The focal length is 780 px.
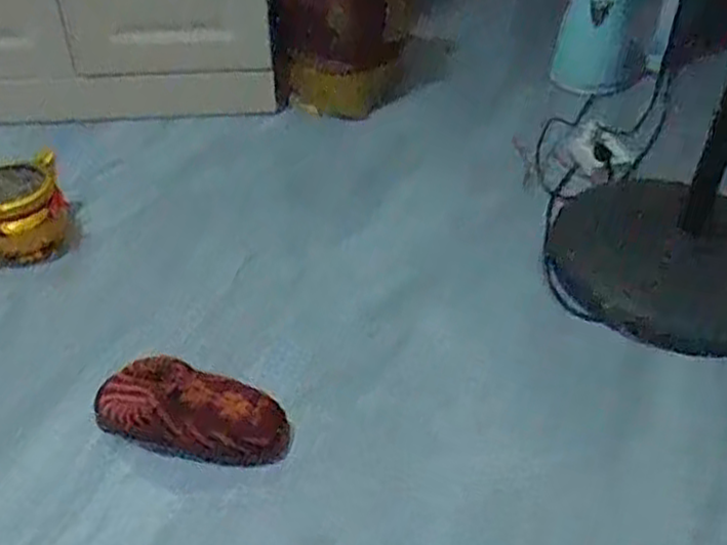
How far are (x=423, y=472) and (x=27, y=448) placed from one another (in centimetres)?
50.1

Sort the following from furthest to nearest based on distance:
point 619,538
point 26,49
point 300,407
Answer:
point 26,49
point 300,407
point 619,538

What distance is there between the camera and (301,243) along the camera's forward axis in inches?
55.90

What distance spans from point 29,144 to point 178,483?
1026mm

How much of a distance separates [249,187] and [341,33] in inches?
14.62

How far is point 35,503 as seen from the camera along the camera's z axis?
3.006 ft

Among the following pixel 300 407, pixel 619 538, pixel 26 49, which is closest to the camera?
pixel 619 538

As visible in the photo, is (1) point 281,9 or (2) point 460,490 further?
(1) point 281,9

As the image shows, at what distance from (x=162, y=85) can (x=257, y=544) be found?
1.145 metres

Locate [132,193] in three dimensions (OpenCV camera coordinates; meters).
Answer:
(-0.519, -0.179, 1.761)

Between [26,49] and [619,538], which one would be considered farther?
[26,49]

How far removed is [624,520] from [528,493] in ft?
0.362

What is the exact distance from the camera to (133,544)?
0.866 m

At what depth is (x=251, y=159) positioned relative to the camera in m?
1.653

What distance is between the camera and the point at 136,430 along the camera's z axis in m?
0.958

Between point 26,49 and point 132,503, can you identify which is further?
point 26,49

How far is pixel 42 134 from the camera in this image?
1.669 metres

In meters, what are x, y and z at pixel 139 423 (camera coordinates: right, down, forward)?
(-0.271, 0.183, 0.949)

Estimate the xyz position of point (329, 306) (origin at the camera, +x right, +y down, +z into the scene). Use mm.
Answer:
(-57, 58, 1324)

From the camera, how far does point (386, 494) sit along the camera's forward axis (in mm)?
915

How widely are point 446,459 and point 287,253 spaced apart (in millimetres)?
622

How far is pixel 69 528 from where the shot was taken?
0.888 m

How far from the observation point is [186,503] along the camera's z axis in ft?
2.972
